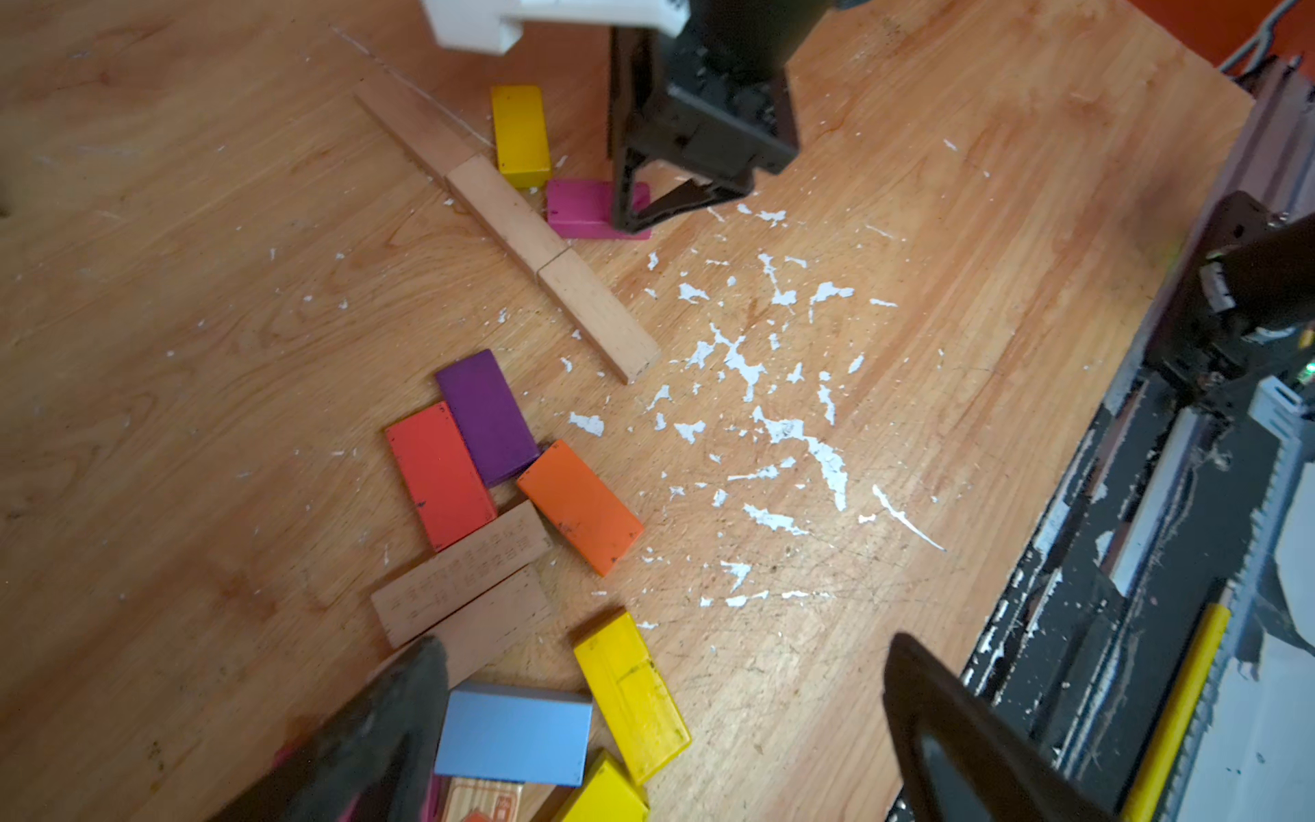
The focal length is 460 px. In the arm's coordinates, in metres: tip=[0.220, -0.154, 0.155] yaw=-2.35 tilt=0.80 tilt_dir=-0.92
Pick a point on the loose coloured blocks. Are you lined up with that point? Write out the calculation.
Loose coloured blocks: at (456, 470)
Where the gripper would land if lowered vertically: (624, 601)
Gap right in the picture: about -0.084 m
Gap up in the picture: about 0.056 m
Picture right, in the arm's axes = (cos(yaw), sin(yaw)) = (cos(-2.35), sin(-2.35)) = (-0.703, -0.711)
Picture up, in the arm's axes = (-sin(yaw), cos(yaw)) = (0.711, -0.703)
Move = gap right * picture right + gap up * picture up = -0.084 * (-0.703, -0.711) + 0.056 * (0.711, -0.703) = (0.099, 0.020) m
Goal = tip + move = (0.220, -0.154) + (0.099, 0.020) = (0.319, -0.134) m
Length of the move = sqrt(0.099^2 + 0.020^2) = 0.101 m
Lined up (within 0.02 m)? 0.101 >= 0.02, so no
